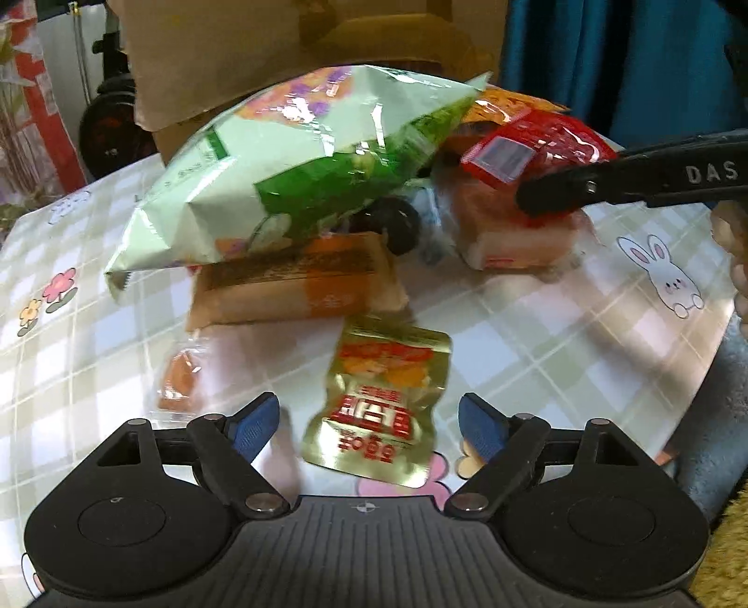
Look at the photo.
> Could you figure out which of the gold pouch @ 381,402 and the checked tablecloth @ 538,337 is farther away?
The checked tablecloth
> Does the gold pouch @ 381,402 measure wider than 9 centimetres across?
No
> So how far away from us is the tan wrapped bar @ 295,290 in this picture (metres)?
Around 0.179 metres
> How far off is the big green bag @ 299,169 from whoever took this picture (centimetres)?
Around 11.8 centimetres
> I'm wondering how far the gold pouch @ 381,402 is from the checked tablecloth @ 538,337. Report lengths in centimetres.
Around 10.2 centimetres
